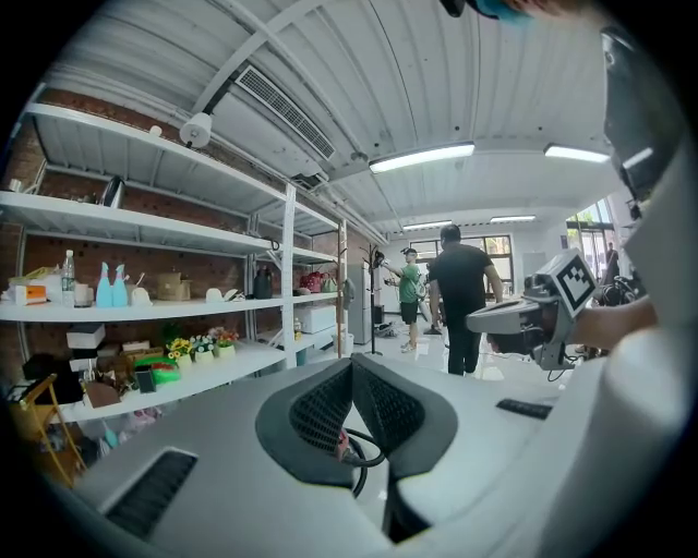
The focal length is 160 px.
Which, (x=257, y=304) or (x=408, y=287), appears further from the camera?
(x=408, y=287)

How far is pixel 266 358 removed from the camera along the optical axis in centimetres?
105.5

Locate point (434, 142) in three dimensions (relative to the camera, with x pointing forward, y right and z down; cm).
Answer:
(160.6, 106.3, -173.6)

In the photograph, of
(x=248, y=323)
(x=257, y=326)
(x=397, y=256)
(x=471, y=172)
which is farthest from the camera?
(x=397, y=256)

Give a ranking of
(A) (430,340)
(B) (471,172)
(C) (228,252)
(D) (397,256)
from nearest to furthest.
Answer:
(C) (228,252) → (B) (471,172) → (A) (430,340) → (D) (397,256)

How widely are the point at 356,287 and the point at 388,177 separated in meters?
1.970

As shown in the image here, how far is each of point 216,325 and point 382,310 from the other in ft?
12.360

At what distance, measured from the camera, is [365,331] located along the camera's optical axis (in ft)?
9.435

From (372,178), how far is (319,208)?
41.14 inches

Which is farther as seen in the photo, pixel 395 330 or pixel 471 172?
pixel 395 330

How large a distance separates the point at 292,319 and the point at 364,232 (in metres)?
3.530

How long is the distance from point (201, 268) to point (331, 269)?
2.083m

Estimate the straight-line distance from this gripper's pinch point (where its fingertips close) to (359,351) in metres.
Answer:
2.713

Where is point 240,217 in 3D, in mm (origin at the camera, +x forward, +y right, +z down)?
(1438, -1127, -620)

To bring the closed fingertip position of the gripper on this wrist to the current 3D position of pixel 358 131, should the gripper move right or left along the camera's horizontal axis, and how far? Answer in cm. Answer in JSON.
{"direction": "right", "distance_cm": 7.5}

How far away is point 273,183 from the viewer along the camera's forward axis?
180.0cm

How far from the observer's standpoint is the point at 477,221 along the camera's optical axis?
4.316 metres

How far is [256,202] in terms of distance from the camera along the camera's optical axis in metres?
1.250

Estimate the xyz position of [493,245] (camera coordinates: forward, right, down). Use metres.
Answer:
(4.478, 4.800, -1.093)

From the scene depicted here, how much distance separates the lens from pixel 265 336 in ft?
5.103

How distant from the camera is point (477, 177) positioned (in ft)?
7.092

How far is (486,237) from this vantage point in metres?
4.547

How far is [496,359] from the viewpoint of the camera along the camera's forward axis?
1.822 meters

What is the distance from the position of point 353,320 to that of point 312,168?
7.946ft

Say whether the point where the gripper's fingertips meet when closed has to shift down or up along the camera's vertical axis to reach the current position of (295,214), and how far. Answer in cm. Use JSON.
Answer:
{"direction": "up", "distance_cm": 70.4}

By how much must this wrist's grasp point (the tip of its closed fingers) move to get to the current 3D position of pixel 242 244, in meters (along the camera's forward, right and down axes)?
(0.847, -0.720, -0.273)

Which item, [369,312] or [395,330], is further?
[395,330]
